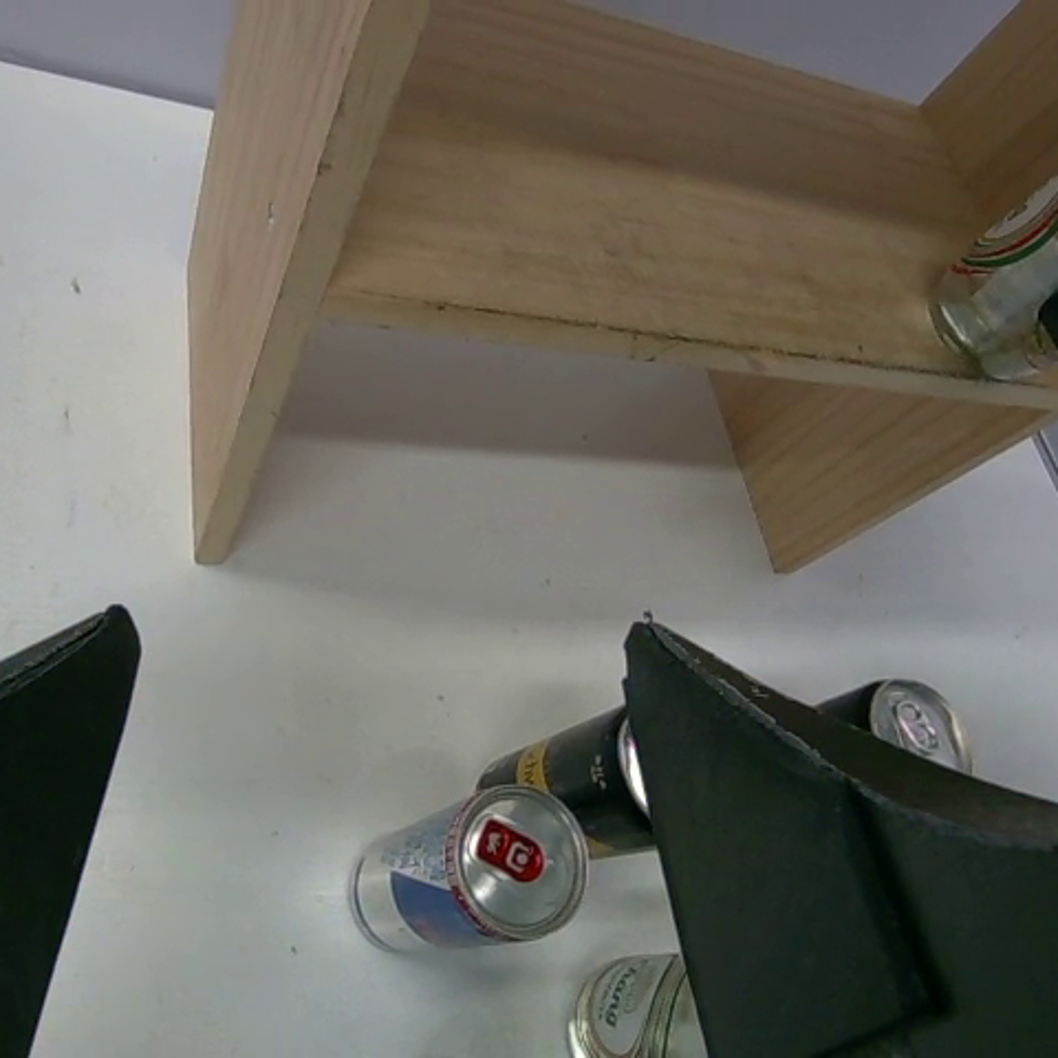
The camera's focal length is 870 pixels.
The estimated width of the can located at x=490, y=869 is five centimetres.
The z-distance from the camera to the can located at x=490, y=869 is thirty centimetres.
